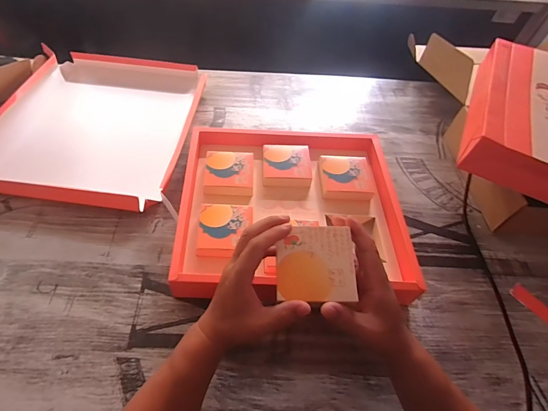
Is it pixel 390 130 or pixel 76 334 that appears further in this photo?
pixel 390 130

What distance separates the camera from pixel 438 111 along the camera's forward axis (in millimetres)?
873

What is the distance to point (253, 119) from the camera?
2.478ft

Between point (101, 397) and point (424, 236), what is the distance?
1.845ft

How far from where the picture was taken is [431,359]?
39.3 cm

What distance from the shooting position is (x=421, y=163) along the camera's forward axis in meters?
0.727

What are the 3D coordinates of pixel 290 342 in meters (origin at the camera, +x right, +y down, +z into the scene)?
(0.022, 0.194, 0.477)

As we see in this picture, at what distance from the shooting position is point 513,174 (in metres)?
0.566

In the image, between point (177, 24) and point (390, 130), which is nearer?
point (390, 130)

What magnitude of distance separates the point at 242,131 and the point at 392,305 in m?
0.423

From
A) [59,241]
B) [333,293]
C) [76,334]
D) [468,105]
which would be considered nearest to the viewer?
[333,293]

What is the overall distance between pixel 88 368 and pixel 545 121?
0.818 m

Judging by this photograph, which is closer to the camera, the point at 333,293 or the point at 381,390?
the point at 333,293

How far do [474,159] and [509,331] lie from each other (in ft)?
0.865

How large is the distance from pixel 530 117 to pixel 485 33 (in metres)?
0.712

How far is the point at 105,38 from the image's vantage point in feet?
5.574

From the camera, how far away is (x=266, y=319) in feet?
1.157

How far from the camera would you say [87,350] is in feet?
1.430

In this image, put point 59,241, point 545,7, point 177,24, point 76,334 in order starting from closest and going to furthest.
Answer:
1. point 76,334
2. point 59,241
3. point 545,7
4. point 177,24

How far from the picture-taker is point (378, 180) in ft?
2.049

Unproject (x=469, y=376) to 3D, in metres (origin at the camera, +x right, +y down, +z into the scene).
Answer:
(0.265, 0.235, 0.484)

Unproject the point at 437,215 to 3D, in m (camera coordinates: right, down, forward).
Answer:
(0.299, 0.019, 0.648)

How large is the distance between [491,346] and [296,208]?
346 millimetres
